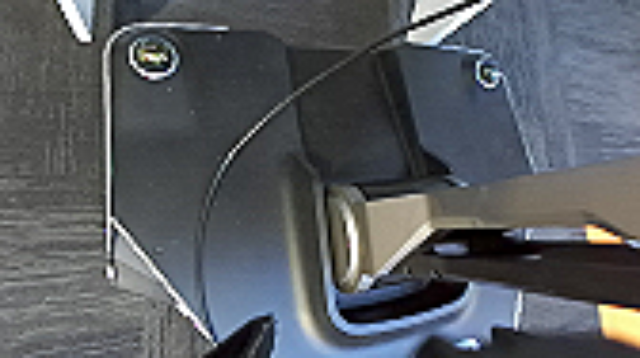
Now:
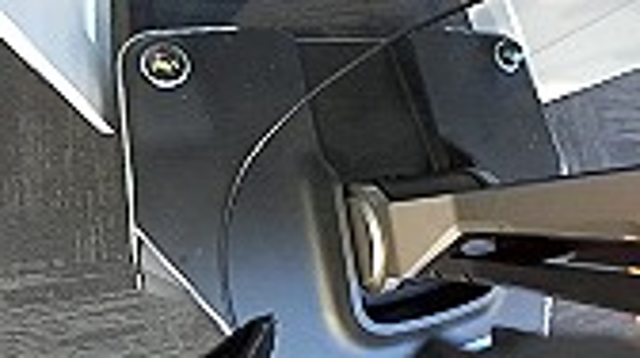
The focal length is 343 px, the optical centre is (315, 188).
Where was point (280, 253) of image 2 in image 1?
[257, 249]
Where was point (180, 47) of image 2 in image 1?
[169, 40]
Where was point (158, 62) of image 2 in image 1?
[146, 54]
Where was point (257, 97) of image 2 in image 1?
[243, 95]
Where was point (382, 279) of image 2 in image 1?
[356, 279]
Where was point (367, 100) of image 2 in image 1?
[352, 107]
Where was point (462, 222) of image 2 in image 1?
[435, 219]
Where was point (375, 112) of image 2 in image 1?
[358, 119]
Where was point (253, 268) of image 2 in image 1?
[229, 263]
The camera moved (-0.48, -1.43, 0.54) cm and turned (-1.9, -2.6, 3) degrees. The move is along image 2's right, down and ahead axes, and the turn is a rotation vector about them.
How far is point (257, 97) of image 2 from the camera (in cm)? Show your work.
Same point in image 1: (243, 95)
Lens distortion: small
With the camera's turn undone = (243, 95) rotated by (1.9, 2.6, -3) degrees = (253, 87)
Parallax in y = 87 − 97 = -10 px
Pixels from centre = 87 − 188 = -101 px
Depth = (focal length × move down − pixels from centre × move ahead) / parallax = (343 × (-1.43) − (-101) × 0.54) / (-10) = (-490.49 − (-54.54)) / (-10) = -435.95 / (-10) = 43.6 cm
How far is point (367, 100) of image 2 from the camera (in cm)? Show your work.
Same point in image 1: (352, 107)
Lens distortion: small
With the camera's turn undone = (352, 107) rotated by (1.9, 2.6, -3) degrees = (364, 92)
Parallax in y = 92 − 100 = -8 px, too small to triangulate
Depth by eye ≈ 52.5 cm
